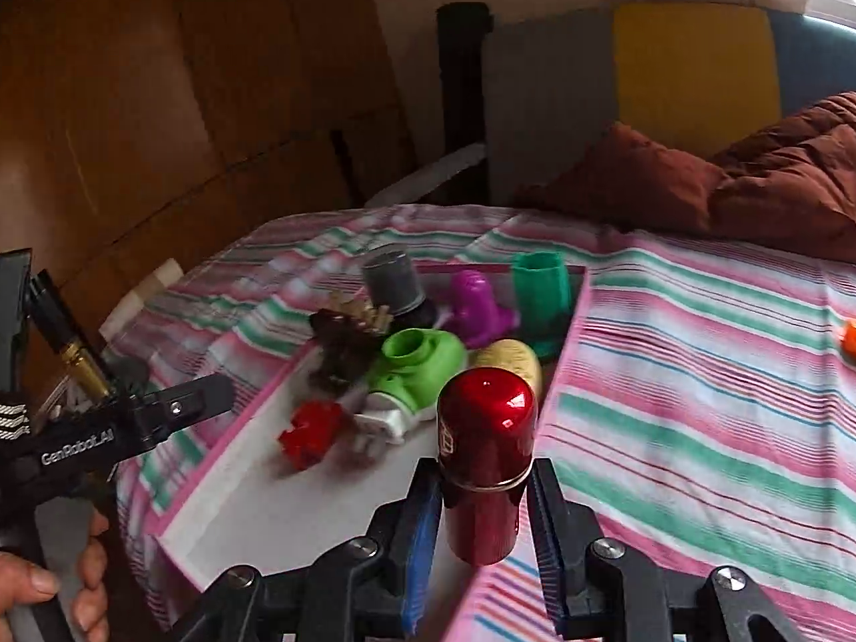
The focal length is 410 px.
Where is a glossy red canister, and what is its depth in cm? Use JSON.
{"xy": [485, 463], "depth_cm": 10.4}
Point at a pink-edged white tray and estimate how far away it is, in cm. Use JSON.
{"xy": [226, 496], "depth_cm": 21.9}
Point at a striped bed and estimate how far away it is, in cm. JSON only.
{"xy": [759, 429], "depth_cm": 18.9}
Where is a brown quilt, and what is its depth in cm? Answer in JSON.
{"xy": [792, 183], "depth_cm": 29.5}
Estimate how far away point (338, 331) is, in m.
0.258
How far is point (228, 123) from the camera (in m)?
0.801
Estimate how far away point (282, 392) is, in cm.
26.6
